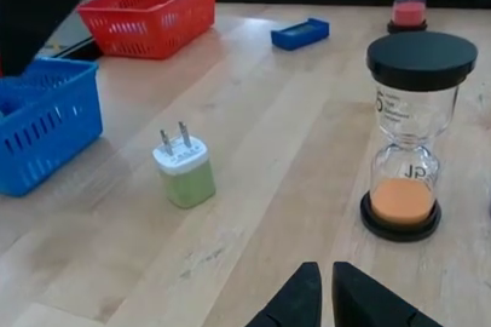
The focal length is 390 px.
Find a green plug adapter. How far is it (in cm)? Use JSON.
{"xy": [186, 168], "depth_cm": 23.4}
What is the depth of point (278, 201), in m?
0.251
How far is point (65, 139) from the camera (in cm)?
28.3
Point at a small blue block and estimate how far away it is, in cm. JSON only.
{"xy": [300, 33], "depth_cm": 44.0}
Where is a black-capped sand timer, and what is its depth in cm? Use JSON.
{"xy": [414, 136], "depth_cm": 18.8}
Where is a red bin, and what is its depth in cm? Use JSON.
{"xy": [150, 15], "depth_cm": 41.3}
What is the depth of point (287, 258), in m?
0.215
